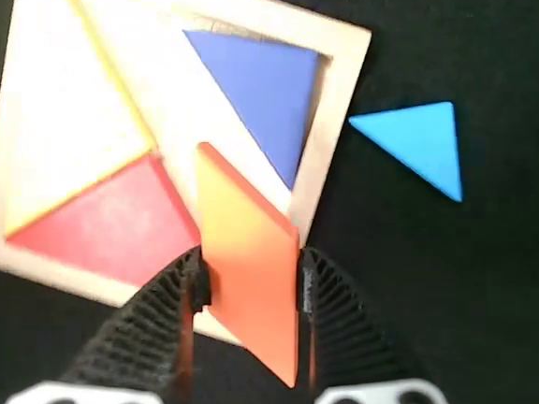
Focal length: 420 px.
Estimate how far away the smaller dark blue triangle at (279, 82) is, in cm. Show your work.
Real size ≈ 3.4 cm
Opposite edges: (235, 112), (319, 57)
Size in the image = √((319 - 235)² + (112 - 57)²) = 100 px
Depth = focal length × real size / size in the image = 420 × 3.4 / 100 = 14.3 cm
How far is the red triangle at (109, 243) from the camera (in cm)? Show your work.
Real size ≈ 4.1 cm
Opposite edges: (79, 194), (135, 285)
Size in the image = √((135 - 79)² + (285 - 194)²) = 107 px
Depth = focal length × real size / size in the image = 420 × 4.1 / 107 = 16.1 cm
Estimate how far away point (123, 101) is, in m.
0.155
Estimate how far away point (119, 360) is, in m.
0.086
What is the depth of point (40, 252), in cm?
16.9
